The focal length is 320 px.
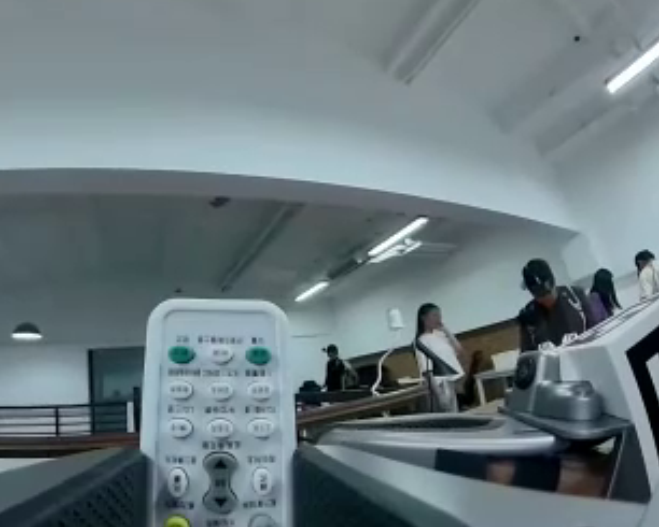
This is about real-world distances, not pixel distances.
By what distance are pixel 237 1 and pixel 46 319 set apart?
22.582 feet

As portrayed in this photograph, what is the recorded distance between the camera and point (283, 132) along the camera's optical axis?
220.7 centimetres

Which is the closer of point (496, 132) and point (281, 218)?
point (496, 132)

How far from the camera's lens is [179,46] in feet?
6.718

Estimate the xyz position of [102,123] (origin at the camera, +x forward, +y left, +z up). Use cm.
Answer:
(148.3, 122.5, 84.8)

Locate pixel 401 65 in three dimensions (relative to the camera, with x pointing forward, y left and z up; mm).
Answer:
(3280, -836, 2029)

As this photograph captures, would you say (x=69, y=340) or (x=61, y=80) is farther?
(x=69, y=340)

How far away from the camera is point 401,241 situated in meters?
6.307

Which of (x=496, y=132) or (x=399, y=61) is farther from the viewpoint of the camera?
(x=496, y=132)

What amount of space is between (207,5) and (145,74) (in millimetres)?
1060

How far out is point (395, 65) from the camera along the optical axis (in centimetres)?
326.5

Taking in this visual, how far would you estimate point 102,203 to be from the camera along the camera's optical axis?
12.304 ft

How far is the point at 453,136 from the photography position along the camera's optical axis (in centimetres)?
355.1

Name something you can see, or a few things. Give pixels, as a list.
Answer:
- remote control (216, 487)

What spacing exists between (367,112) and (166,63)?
1703 mm

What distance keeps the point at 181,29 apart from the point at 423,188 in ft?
7.628

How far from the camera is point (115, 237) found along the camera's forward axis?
4.556 m

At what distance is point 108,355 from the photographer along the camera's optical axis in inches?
227.05
